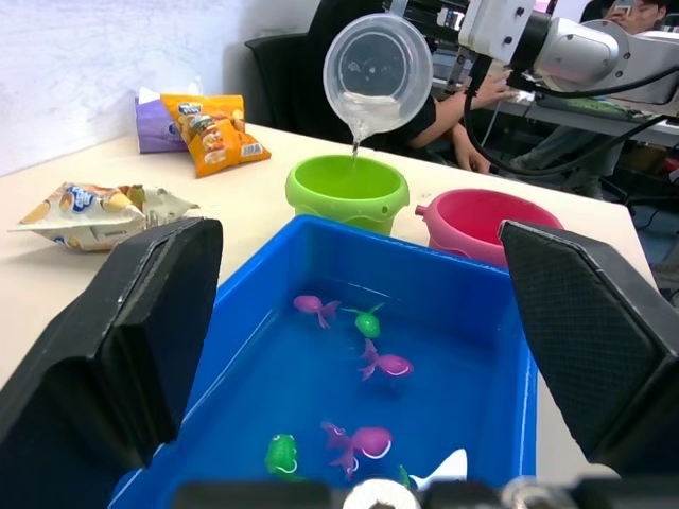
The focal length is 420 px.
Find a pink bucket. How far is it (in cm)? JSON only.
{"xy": [463, 220], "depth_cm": 40.2}
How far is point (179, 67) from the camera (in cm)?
78.8
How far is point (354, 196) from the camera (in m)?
0.447
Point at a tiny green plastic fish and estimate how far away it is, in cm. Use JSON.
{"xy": [281, 456], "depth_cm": 22.8}
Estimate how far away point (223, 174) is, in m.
0.616
